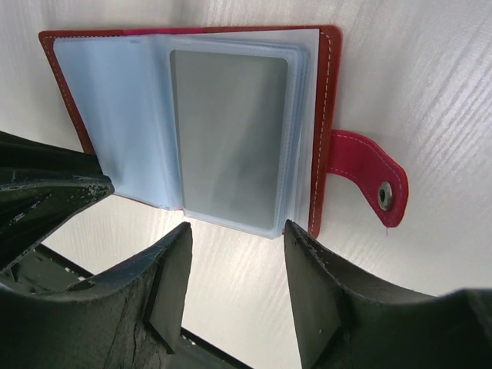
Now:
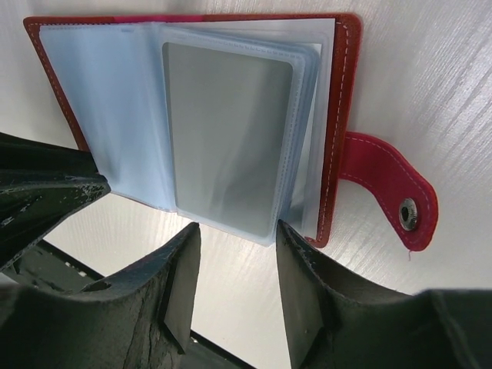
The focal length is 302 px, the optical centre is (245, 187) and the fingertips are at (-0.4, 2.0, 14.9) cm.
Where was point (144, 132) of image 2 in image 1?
[148, 133]
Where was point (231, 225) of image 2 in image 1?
[234, 220]
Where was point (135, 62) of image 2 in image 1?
[141, 69]
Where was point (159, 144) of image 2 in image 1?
[162, 144]
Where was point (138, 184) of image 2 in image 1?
[141, 184]
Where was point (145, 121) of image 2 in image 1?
[150, 123]
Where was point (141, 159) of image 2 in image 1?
[144, 159]
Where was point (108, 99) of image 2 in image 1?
[115, 103]
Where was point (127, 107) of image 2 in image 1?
[133, 110]
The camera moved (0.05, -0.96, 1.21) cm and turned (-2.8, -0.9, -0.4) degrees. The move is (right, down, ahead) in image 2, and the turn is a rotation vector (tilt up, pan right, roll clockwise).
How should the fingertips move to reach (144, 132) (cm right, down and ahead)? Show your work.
In image 1: (148, 133)
Lens distortion: small, but the point shifts too little to triangulate reliably
Depth ≈ 15.2 cm
Right of the camera = (x - centre x) · depth / focal length = (144 - 245) · 15.2 / 302 = -5.1 cm
Down from the camera = (y - centre y) · depth / focal length = (132 - 187) · 15.2 / 302 = -2.8 cm
From the fingertips = (right, down, depth) - fingertips = (-5.1, -2.8, 15.2) - (-0.4, 2.0, 14.9) = (-4.7, -4.8, 0.3) cm
Between the fingers? no
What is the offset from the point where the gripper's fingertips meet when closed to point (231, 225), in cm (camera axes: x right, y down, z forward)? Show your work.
In image 1: (234, 220)
Lens distortion: small
With the camera's turn undone = (234, 220) rotated by (2.8, 0.9, 0.4) degrees = (239, 205)
Disparity in y = 205 - 225 = -20 px
Pixels from centre = 205 - 187 = 18 px
Depth = (focal length · move down - pixels from centre · move ahead) / disparity = (302 · (-0.96) - 18 · 1.21) / (-20) = (-289.92 - 21.78) / (-20) = -311.7 / (-20) = 15.6 cm
Right of the camera = (x - centre x) · depth / focal length = (231 - 245) · 15.6 / 302 = -0.7 cm
Down from the camera = (y - centre y) · depth / focal length = (225 - 187) · 15.6 / 302 = 2.0 cm
From the fingertips = (right, down, depth) - fingertips = (-0.7, 2.0, 15.6) - (-0.4, 2.0, 14.9) = (-0.3, 0.0, 0.7) cm
Between the fingers? yes
